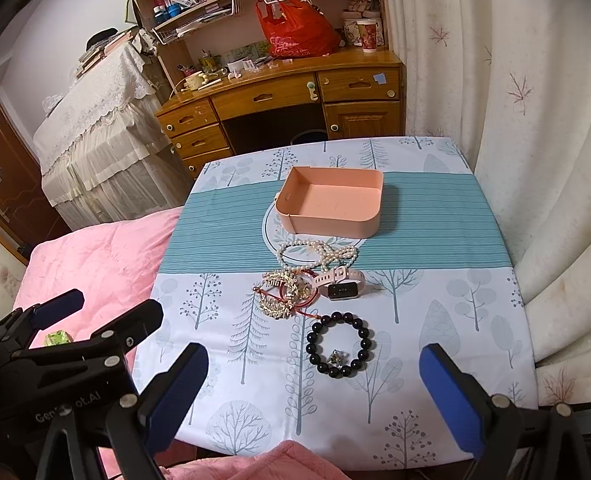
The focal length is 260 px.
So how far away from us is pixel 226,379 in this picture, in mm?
Roughly 330mm.
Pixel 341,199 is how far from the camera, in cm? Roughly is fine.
Its depth is about 48cm.
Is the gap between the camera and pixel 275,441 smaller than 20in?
Yep
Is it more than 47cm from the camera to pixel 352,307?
Nope
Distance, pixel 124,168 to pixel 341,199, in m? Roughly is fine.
Roughly 1.40m.
